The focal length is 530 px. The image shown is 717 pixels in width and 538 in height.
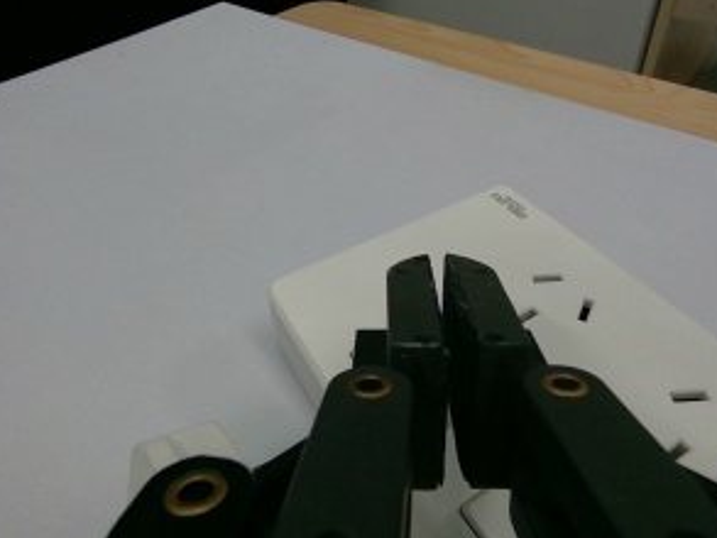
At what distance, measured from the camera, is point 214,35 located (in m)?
0.36

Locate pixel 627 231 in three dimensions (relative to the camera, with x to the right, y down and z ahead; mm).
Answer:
(97, -14, 185)

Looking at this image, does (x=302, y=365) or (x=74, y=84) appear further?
(x=74, y=84)

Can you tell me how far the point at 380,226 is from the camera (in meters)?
0.20

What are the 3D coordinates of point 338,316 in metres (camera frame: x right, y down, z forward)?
(-0.005, 0.012, 0.136)

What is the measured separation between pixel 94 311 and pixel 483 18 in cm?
137.7

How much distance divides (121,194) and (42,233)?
0.03 m

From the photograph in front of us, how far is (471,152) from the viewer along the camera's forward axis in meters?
0.23

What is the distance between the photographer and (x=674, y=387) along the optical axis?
112 mm

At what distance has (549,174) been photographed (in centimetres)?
21.5

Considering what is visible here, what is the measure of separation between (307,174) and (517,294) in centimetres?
12.2

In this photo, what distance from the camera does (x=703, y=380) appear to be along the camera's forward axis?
0.368 feet

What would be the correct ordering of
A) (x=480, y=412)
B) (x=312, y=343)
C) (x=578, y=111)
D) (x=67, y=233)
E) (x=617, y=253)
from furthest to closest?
(x=578, y=111)
(x=67, y=233)
(x=617, y=253)
(x=312, y=343)
(x=480, y=412)

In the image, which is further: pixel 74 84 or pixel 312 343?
pixel 74 84

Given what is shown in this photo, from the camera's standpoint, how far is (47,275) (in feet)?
0.65

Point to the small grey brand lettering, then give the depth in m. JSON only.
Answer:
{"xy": [507, 201], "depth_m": 0.164}

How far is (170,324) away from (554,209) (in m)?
0.14

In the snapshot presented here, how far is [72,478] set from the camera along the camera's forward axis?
138mm
